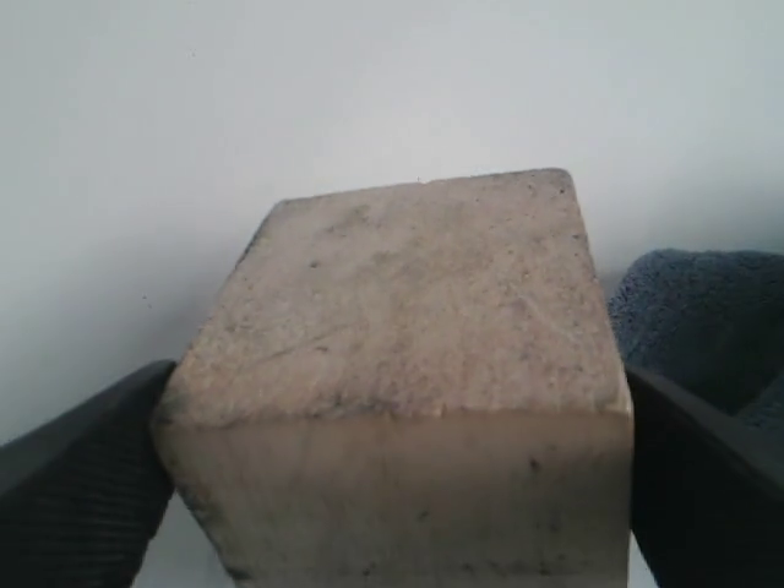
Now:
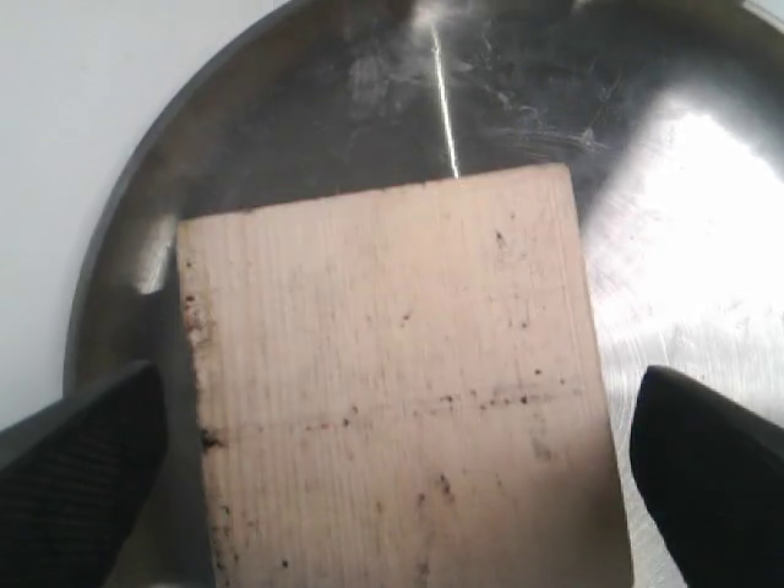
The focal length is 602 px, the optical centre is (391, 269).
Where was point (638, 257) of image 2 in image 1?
out of view
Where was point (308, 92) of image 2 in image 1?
out of view
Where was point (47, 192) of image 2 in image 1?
out of view
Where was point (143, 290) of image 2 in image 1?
out of view
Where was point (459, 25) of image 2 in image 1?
out of view
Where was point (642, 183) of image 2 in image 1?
out of view
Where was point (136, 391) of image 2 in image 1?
on the gripper
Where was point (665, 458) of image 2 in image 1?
on the gripper
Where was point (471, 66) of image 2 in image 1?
out of view
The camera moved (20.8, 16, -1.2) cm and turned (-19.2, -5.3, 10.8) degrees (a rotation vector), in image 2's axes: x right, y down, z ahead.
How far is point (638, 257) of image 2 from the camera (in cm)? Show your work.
Same point in image 1: out of view, so can't triangulate
Estimated depth ~ 18.9 cm
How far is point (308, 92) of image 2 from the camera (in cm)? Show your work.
Same point in image 1: out of view, so can't triangulate
Estimated depth ~ 19.4 cm
